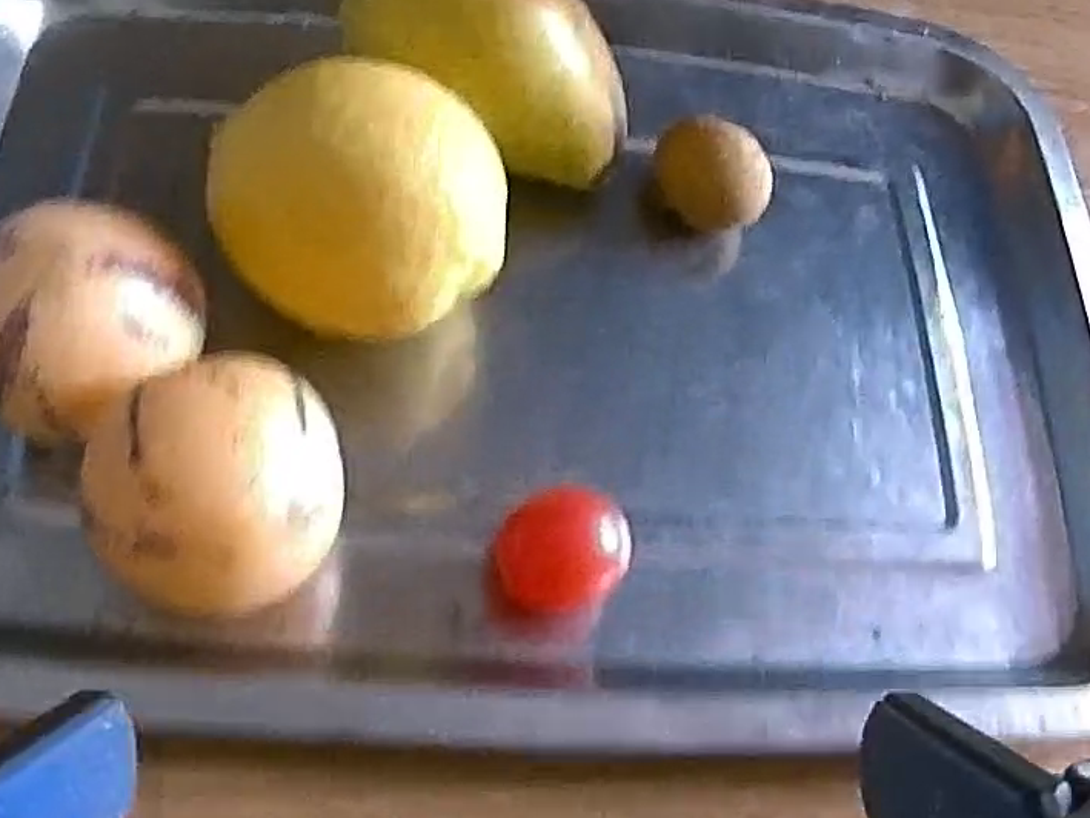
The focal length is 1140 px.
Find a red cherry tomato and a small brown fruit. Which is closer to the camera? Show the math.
Red cherry tomato: pixel (563, 548), depth ≈ 21.6 cm
Small brown fruit: pixel (712, 168), depth ≈ 26.0 cm
Comparison: 21.6 < 26.0
Closer to the camera: red cherry tomato
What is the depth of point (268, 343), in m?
0.246
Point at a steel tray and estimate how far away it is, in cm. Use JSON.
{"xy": [1070, 346], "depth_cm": 26.9}
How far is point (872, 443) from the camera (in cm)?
25.7
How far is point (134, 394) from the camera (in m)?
0.194
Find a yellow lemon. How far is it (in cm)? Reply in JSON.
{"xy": [354, 192], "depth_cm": 21.1}
